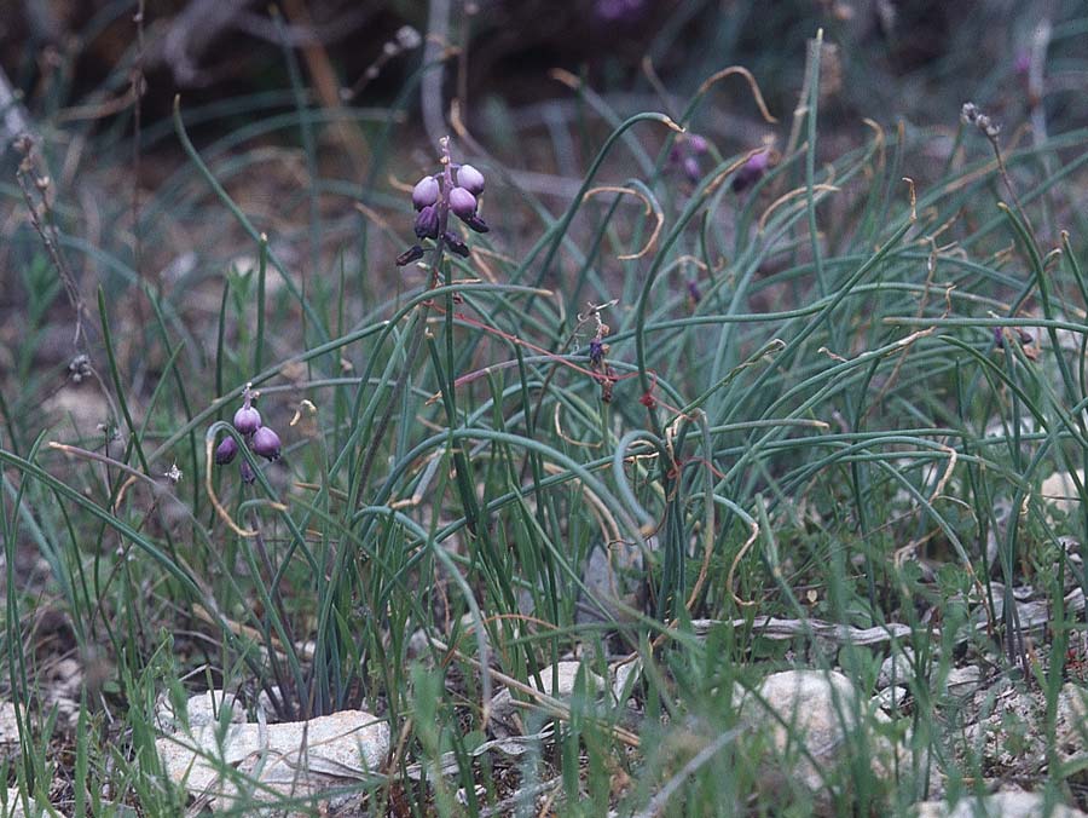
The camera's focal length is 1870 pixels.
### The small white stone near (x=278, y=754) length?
About 0.070 m.

